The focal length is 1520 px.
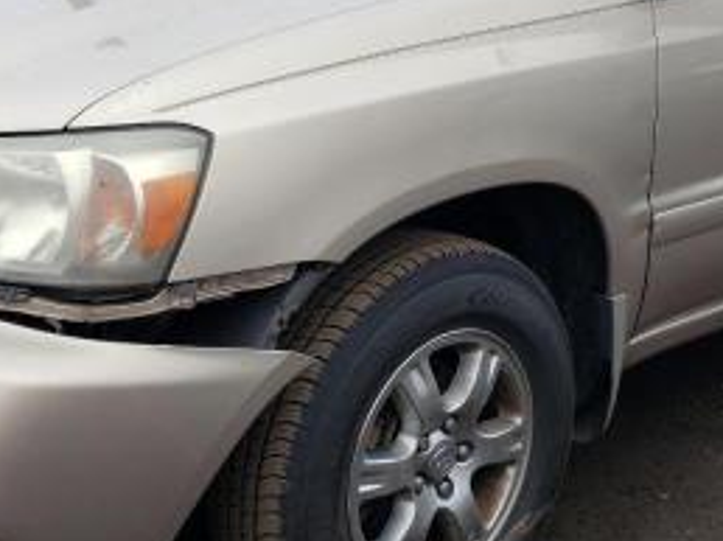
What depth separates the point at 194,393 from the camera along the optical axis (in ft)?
7.70

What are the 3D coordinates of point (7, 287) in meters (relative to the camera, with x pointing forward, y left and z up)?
(2.34, 0.54, -0.03)

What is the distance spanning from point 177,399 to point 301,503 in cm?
34

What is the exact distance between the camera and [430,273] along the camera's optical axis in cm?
268

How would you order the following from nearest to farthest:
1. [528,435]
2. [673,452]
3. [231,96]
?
[231,96] → [528,435] → [673,452]

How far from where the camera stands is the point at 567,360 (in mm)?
3006

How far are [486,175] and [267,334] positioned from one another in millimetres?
557

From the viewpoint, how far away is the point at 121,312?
7.63ft

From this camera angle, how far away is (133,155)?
2332 millimetres

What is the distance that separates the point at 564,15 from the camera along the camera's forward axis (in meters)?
2.94

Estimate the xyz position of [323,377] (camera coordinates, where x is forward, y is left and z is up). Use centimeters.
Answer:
(253, 6, -18)

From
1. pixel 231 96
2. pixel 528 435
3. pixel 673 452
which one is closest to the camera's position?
pixel 231 96

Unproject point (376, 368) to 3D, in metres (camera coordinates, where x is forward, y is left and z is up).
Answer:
(2.60, -0.03, -0.17)

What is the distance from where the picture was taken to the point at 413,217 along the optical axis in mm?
2770

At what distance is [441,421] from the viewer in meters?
2.80

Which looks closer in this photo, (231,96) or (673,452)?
(231,96)

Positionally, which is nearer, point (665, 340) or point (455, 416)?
point (455, 416)

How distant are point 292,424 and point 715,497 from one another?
1498 millimetres

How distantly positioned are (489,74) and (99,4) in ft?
2.38

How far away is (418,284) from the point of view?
2659mm

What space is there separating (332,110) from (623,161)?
2.62ft

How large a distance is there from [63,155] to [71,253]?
153mm
